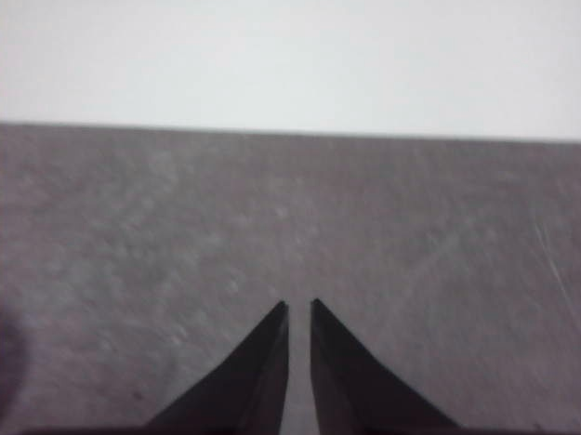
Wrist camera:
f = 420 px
Q: Tell which is farther away: the desk located at (133, 226) or the surface at (65, 345).
A: The desk located at (133, 226)
Q: From the camera, how far is the surface at (495, 144) in millimetres?
A: 685 millimeters
Q: What's the extra depth of the surface at (532, 252) beyond the surface at (450, 389) in millimetres?
A: 141 millimeters
Q: Is the surface at (201, 406) less than 56 millimeters away from where the picture was taken? (Y/N)
A: N
Q: I need to know: is the surface at (302, 77) nearer the camera than the surface at (562, 275) is? (Y/N)
A: N
Q: Could you tell me how far apart the desk located at (133, 226) and the surface at (562, 275) really are in millimetres?
A: 429 millimeters
